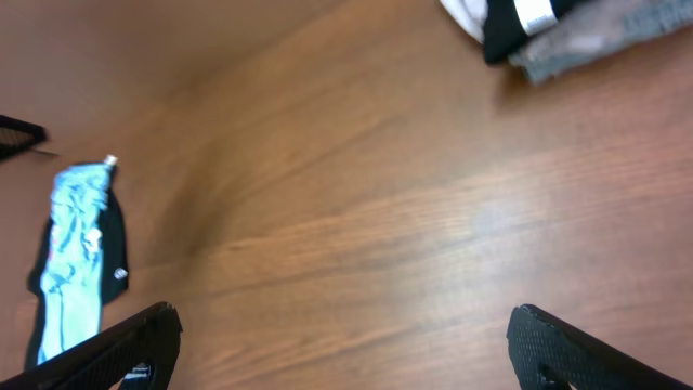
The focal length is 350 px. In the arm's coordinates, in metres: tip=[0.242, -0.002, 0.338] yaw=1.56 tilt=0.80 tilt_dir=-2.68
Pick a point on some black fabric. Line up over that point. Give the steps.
Black fabric: pixel (506, 37)
Spot straight below the gripper: (474, 296)
Offset right in the picture: about 0.061 m
Offset up in the picture: about 0.247 m
Picture right, in the arm's axes = (cos(yaw), sin(yaw)) = (cos(1.56), sin(1.56)) = (0.011, 1.000)
Picture up, in the arm's axes = (-sin(yaw), cos(yaw)) = (-1.000, 0.011)
Move = offset right * picture right + offset up * picture up = 0.061 * (0.011, 1.000) + 0.247 * (-1.000, 0.011) = (-0.246, 0.064) m
Goal = tip + move = (0.242, -0.002) + (-0.246, 0.064) = (-0.004, 0.062) m
Distance to move = sqrt((-0.246)^2 + 0.064^2) = 0.254 m
Lined up before moving (within 0.02 m)? 0.254 >= 0.02, so no
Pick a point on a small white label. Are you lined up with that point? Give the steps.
Small white label: pixel (537, 17)
Spot straight below the gripper: (474, 296)
Offset right in the picture: about 0.088 m
Offset up in the picture: about 0.245 m
Picture right, in the arm's axes = (cos(yaw), sin(yaw)) = (cos(1.56), sin(1.56)) = (0.011, 1.000)
Picture up, in the arm's axes = (-sin(yaw), cos(yaw)) = (-1.000, 0.011)
Move = offset right * picture right + offset up * picture up = 0.088 * (0.011, 1.000) + 0.245 * (-1.000, 0.011) = (-0.244, 0.091) m
Goal = tip + move = (0.242, -0.002) + (-0.244, 0.091) = (-0.002, 0.089) m
Distance to move = sqrt((-0.244)^2 + 0.091^2) = 0.260 m
Lined up (within 0.02 m)? 0.260 >= 0.02, so no
